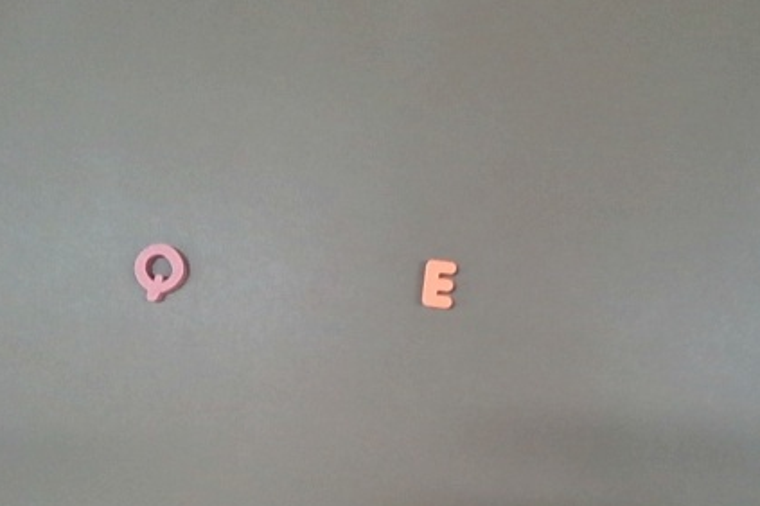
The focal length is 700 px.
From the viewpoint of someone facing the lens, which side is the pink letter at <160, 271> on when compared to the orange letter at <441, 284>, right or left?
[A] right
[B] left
[A]
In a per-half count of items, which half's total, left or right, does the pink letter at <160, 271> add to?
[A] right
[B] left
[B]
